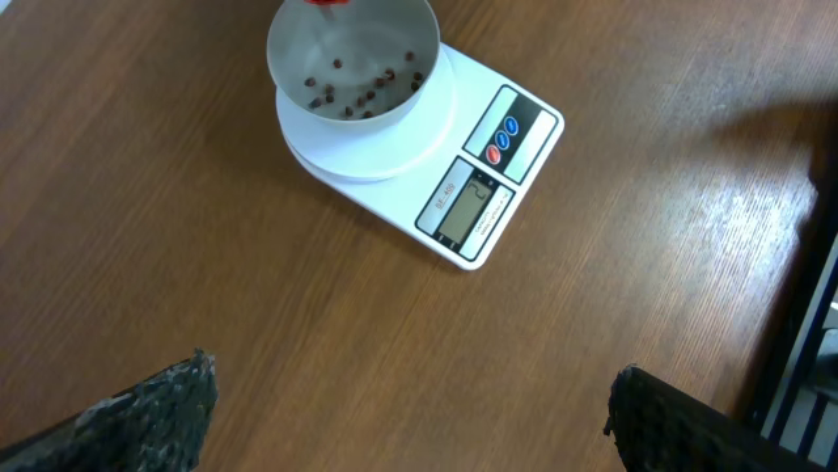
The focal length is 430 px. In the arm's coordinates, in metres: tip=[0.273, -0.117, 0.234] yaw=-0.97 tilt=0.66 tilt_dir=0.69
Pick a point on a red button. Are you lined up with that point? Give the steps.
Red button: at (492, 152)
Spot straight below the gripper: (438, 343)
Offset right in the picture ≈ 0.045 m
Offset up in the picture ≈ 0.150 m
Picture right, in the arm's axes = (cos(yaw), sin(yaw)) = (cos(-0.97), sin(-0.97)) = (0.565, -0.825)
Picture up, in the arm's axes = (-sin(yaw), cos(yaw)) = (0.825, 0.565)
Move = offset right × picture right + offset up × picture up = 0.045 × (0.565, -0.825) + 0.150 × (0.825, 0.565) = (0.149, 0.048) m
New position = tip + move = (0.273, -0.117) + (0.149, 0.048) = (0.422, -0.069) m
Length of the move = √(0.149² + 0.048²) = 0.157 m
Lined up (within 0.02 m)? 0.157 ≥ 0.02, so no
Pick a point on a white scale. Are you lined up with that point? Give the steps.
White scale: at (437, 171)
Spot straight below the gripper: (438, 343)
Offset right in the picture ≈ 0.000 m
Offset up in the picture ≈ 0.133 m
Picture right, in the arm's axes = (cos(yaw), sin(yaw)) = (cos(-0.97), sin(-0.97)) = (0.565, -0.825)
Picture up, in the arm's axes = (-sin(yaw), cos(yaw)) = (0.825, 0.565)
Move = offset right × picture right + offset up × picture up = 0.000 × (0.565, -0.825) + 0.133 × (0.825, 0.565) = (0.110, 0.075) m
New position = tip + move = (0.273, -0.117) + (0.110, 0.075) = (0.383, -0.042) m
Length of the move = √(0.110² + 0.075²) = 0.133 m
Lined up (within 0.02 m)? 0.133 ≥ 0.02, so no
